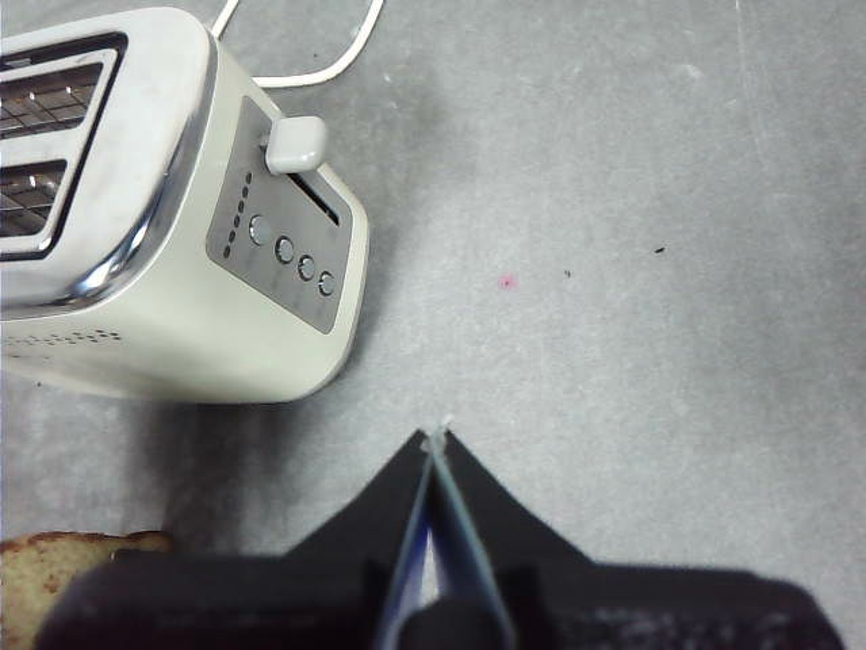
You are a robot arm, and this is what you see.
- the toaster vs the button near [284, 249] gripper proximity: the toaster
